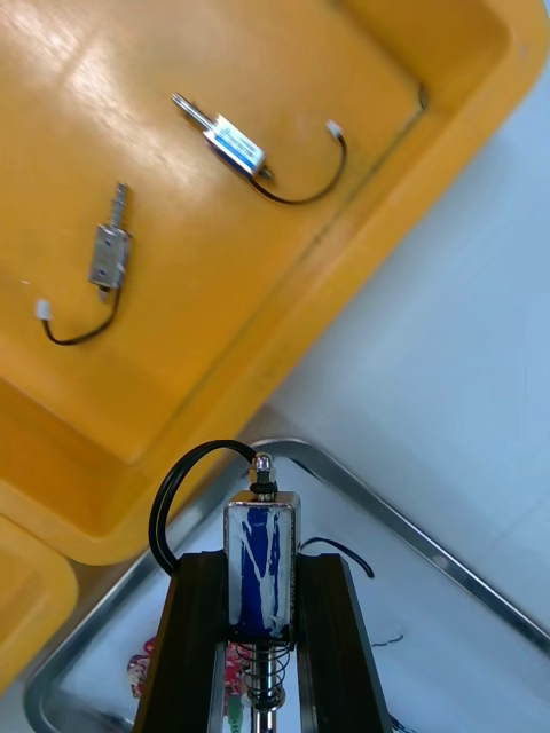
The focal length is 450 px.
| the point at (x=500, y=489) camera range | 28.7 cm |
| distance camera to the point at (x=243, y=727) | 30.7 cm |
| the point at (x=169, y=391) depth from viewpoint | 26.2 cm |
